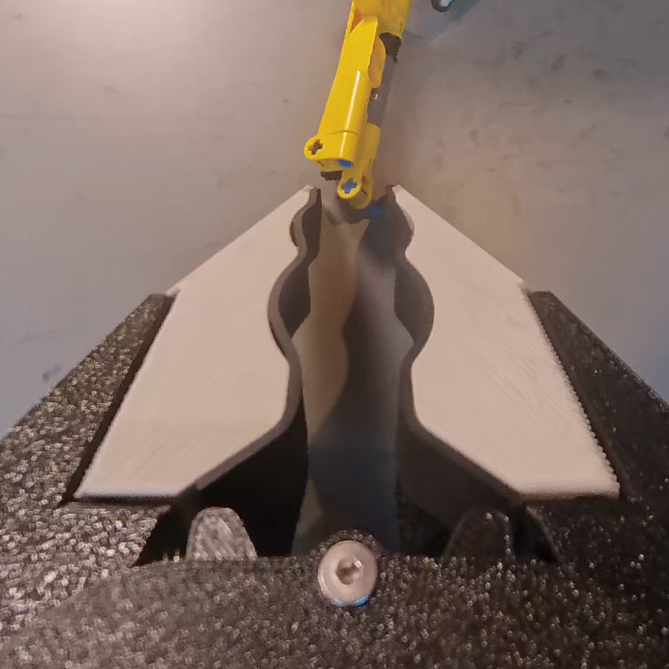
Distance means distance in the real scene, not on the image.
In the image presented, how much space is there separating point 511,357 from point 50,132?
0.15m

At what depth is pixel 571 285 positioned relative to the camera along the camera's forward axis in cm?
14.9

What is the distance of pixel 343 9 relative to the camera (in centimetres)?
15.5

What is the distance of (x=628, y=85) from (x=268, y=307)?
0.476 ft

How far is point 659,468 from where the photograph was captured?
68 mm

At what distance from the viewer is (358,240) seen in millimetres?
151

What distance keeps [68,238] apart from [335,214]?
3.08 inches

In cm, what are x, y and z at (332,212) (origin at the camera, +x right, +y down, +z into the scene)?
(0.0, -3.9, 15.1)

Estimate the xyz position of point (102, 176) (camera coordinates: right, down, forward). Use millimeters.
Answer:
(-69, -49, 153)

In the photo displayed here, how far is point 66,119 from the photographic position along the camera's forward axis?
154 millimetres

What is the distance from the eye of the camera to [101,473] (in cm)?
7.1

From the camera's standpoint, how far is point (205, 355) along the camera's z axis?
8.6cm

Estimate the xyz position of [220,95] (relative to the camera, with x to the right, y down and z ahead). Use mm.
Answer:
(-36, -77, 154)

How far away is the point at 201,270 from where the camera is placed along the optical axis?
103 mm

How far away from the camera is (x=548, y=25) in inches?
6.04
